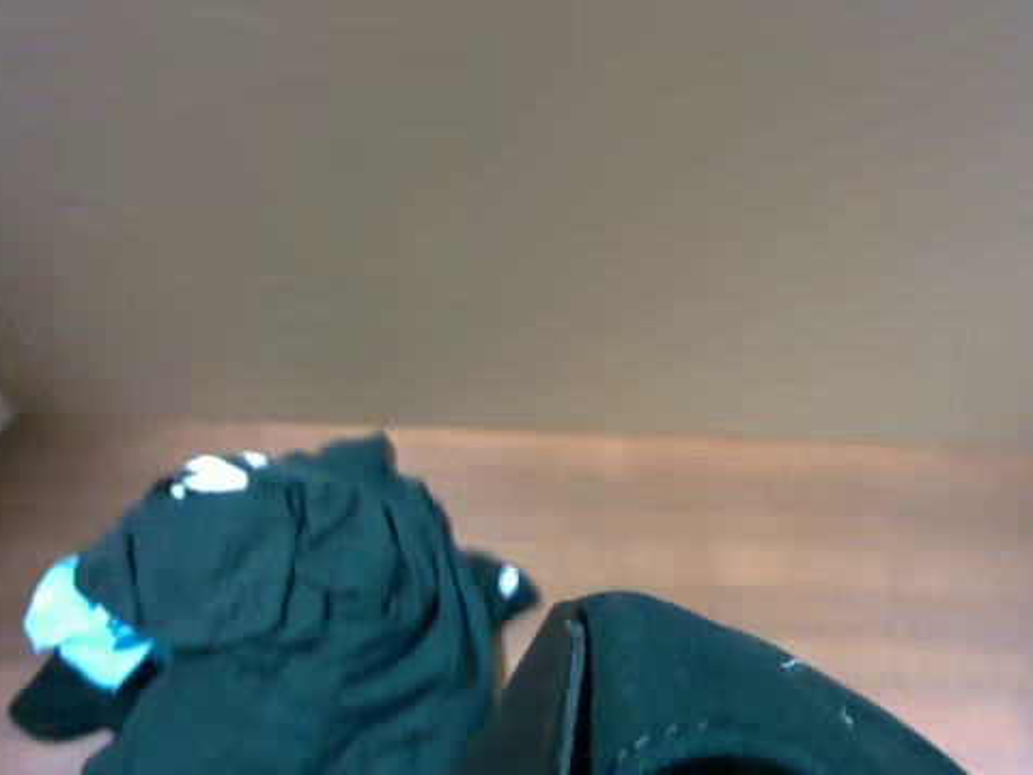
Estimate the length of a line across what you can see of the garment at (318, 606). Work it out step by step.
Real size ≈ 28.4 cm
Endpoints: (111, 611), (487, 603)
Size in pixels = √((487 − 111)² + (611 − 603)²) = 376 px
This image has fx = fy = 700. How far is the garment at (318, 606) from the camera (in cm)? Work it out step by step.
Distance = focal length × real size ÷ size in pixels = 700 × 28.4 ÷ 376 = 52.9 cm
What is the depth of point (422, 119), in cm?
52.6
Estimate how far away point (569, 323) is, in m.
0.670
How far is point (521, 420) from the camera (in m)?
0.766
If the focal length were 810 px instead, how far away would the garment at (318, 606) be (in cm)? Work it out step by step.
Distance = focal length × real size ÷ size in pixels = 810 × 28.4 ÷ 376 = 61.2 cm
